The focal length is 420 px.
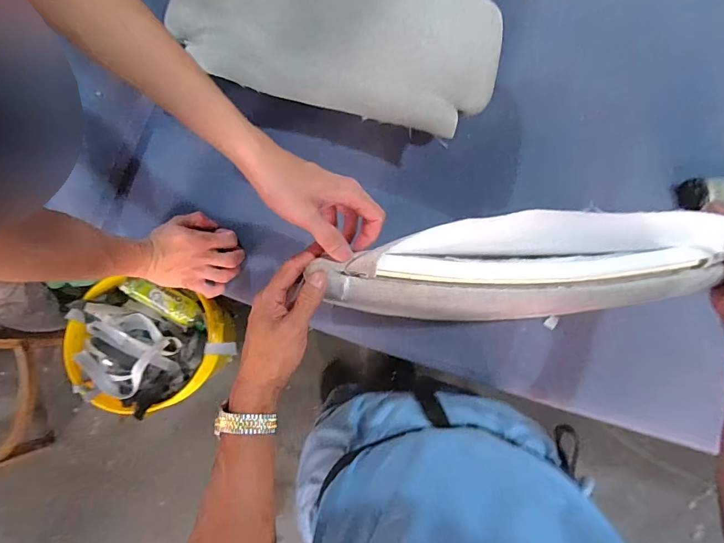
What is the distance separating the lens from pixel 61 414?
4.191ft

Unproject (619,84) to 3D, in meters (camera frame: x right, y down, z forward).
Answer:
(0.395, -0.290, 0.652)

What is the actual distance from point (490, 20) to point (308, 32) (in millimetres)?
246

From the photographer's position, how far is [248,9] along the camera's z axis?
521 mm

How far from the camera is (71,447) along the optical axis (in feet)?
4.178

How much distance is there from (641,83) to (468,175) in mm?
289

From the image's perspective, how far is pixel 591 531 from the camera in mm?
311

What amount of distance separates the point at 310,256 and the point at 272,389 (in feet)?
0.429

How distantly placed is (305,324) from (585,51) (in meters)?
0.637

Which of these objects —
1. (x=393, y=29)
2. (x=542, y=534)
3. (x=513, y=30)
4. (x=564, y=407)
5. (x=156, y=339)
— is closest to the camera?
(x=542, y=534)

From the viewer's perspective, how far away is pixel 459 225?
414mm

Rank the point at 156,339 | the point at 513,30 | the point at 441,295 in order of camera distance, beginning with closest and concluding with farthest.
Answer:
the point at 441,295, the point at 513,30, the point at 156,339

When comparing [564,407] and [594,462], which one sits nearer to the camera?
[564,407]

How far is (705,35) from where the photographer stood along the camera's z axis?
65.0cm

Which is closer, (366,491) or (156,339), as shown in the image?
(366,491)

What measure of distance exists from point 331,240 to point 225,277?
254 mm

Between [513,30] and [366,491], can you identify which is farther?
[513,30]

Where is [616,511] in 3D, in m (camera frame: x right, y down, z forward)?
(0.698, 0.658, 1.255)

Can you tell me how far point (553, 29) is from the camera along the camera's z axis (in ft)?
2.240

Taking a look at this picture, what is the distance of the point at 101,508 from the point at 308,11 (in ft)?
4.804

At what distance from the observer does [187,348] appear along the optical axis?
0.975 meters

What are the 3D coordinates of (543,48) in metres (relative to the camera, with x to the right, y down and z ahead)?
(0.294, -0.365, 0.680)

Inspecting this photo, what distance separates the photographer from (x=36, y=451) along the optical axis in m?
1.254
